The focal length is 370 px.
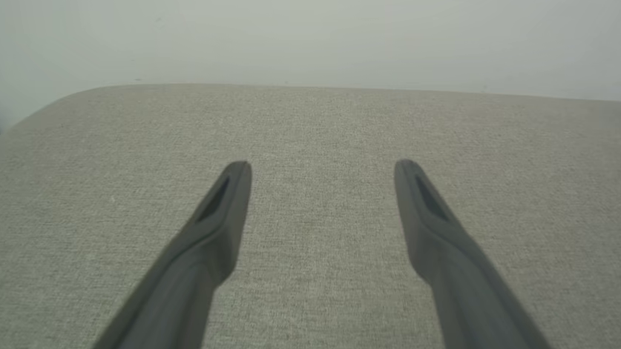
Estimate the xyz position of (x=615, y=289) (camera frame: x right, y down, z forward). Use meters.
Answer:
(0.191, 0.073, 0.216)

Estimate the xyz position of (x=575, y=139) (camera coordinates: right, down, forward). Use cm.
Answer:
(27.3, -3.5, 35.3)

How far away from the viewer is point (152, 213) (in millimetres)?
276

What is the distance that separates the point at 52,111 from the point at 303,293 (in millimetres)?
405

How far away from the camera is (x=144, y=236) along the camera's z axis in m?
0.259

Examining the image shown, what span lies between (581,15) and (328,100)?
1.561 ft

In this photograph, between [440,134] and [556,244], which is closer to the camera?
[556,244]

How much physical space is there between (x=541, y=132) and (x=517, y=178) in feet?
0.340

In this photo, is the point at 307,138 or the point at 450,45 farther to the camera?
the point at 450,45

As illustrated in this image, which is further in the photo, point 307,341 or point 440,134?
point 440,134

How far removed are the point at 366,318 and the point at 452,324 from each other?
152mm

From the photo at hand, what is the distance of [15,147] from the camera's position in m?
0.372

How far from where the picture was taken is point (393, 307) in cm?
21.4

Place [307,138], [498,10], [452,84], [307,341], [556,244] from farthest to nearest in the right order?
[452,84], [498,10], [307,138], [556,244], [307,341]

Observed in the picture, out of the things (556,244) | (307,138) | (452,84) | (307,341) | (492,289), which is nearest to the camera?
(492,289)

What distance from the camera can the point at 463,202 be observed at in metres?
0.277

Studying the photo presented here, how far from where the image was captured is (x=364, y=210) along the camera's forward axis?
27.3 cm

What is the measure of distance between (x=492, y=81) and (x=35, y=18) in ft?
2.673

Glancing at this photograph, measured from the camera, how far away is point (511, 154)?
32.9 cm

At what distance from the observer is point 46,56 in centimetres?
67.1

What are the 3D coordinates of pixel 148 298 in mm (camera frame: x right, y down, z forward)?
(-29, 22, 69)

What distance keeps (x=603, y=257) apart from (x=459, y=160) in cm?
12.9

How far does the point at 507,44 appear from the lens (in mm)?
591
